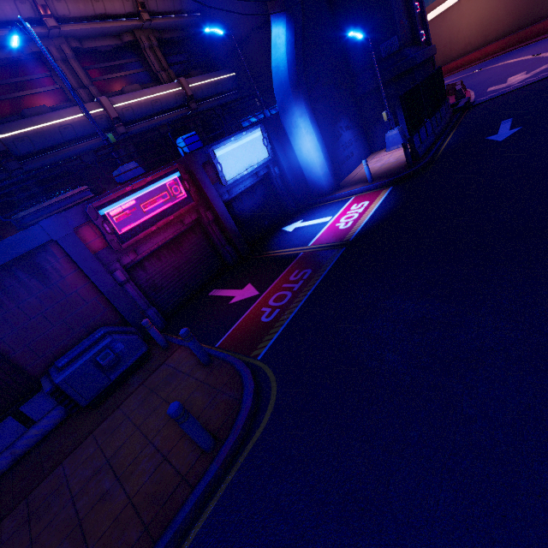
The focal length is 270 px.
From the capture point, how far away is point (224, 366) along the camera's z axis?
245 inches

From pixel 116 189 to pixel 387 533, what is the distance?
10358 millimetres

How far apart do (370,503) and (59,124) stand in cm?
1670

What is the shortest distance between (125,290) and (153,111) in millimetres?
11368

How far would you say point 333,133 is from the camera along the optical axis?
1511 centimetres

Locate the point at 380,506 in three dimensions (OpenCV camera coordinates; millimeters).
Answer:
(1193, 2602, 3066)

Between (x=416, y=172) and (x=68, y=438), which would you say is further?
(x=416, y=172)

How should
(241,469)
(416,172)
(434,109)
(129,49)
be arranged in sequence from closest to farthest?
(241,469), (416,172), (434,109), (129,49)

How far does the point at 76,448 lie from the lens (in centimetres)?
620

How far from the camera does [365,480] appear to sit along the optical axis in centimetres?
333

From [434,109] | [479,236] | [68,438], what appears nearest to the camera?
[479,236]

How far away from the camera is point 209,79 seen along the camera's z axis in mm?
17609

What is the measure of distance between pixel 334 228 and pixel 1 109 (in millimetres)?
15114

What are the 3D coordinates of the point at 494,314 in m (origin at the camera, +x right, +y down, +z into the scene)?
(3.54, 0.65, 4.40)

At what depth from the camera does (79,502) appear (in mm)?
4852

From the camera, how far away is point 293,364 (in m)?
5.54

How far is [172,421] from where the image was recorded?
5.48 metres

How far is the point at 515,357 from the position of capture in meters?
3.72

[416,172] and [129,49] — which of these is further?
[129,49]

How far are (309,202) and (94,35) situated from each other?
14.0 metres

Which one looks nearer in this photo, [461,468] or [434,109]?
[461,468]

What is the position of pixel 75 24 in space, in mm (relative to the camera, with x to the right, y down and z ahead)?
(-9376, -11807, 12961)

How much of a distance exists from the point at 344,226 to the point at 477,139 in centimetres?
730
